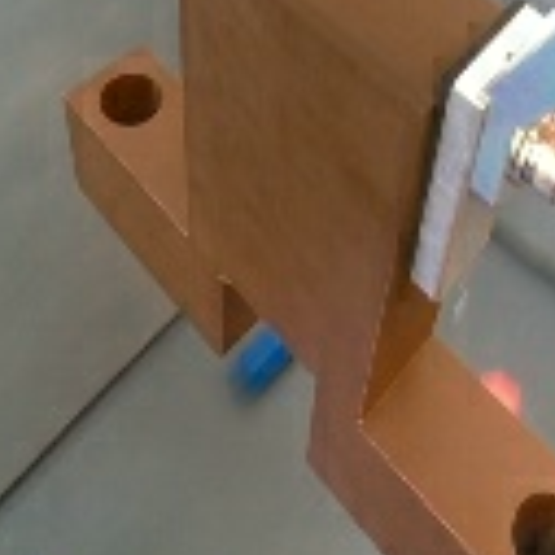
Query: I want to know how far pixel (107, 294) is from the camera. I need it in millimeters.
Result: ~450 millimeters
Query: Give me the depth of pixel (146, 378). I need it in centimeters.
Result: ~45.8 centimeters
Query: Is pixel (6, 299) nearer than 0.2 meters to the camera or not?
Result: no
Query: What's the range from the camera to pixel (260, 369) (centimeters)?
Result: ~43.7 centimeters
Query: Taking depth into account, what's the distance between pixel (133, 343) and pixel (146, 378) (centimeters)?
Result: ~2.0 centimeters
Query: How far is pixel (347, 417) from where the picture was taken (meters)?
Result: ~0.175 meters
